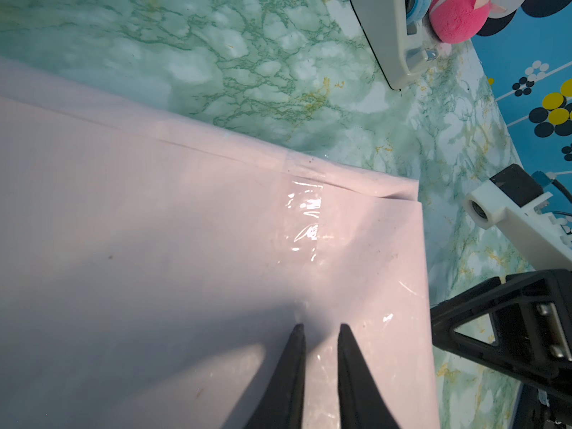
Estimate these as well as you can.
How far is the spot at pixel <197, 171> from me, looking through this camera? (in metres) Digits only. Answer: 0.095
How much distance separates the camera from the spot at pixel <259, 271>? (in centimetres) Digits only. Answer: 10.2
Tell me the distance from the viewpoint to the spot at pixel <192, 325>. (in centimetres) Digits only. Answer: 9.5
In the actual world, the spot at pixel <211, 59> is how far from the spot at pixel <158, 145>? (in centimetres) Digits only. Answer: 11.4
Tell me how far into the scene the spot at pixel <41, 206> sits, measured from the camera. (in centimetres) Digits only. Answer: 8.5
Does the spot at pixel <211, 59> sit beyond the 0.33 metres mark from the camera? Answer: no
